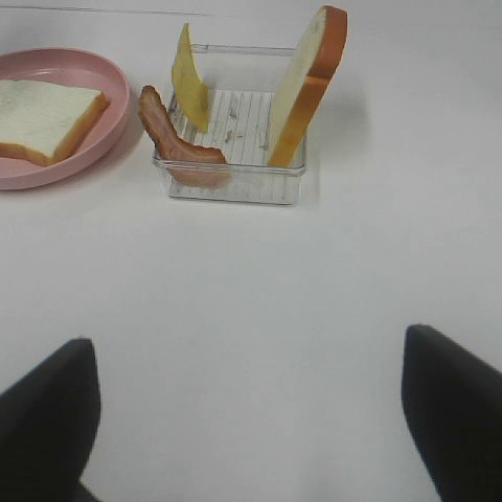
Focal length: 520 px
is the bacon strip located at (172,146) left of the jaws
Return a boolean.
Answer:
true
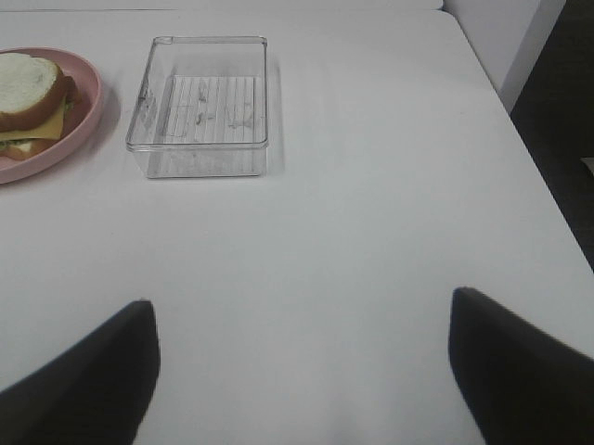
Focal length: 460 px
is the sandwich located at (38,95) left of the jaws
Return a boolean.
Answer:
true
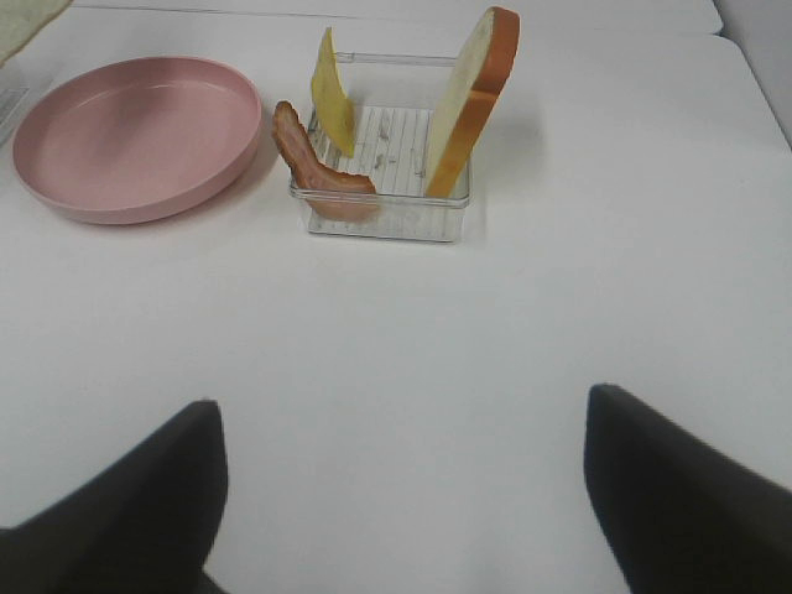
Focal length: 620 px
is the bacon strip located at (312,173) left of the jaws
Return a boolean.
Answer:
true
